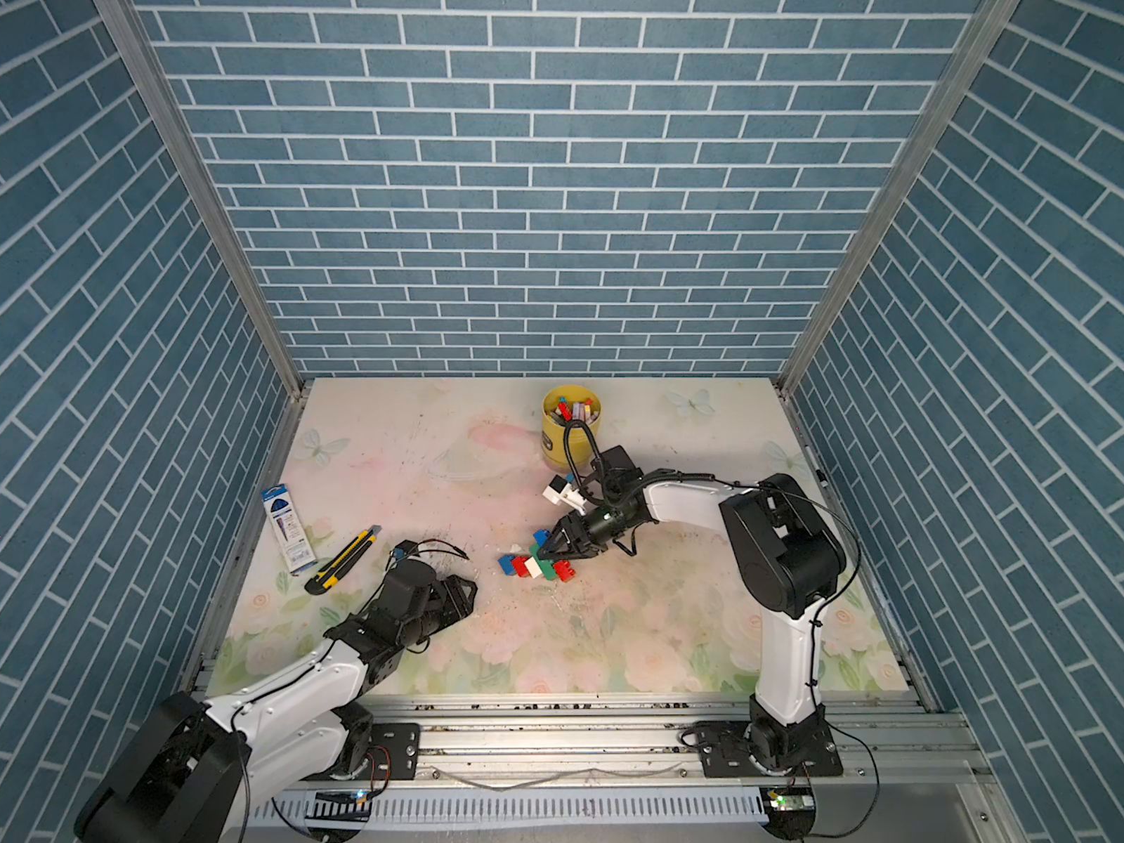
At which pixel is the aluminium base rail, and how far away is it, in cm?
(487, 760), 75.2 cm
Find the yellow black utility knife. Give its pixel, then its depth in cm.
(327, 577), 90.8 cm
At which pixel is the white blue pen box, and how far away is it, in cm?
(292, 538), 95.9 cm
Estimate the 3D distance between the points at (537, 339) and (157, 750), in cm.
94.7
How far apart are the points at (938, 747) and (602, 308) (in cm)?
92.4
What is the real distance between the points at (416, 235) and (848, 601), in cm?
102.5
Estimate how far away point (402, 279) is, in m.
1.05
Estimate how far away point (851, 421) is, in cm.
104.8
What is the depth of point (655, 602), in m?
0.91
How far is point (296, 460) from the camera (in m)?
1.09
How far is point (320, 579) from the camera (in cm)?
90.5
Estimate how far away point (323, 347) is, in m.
1.20
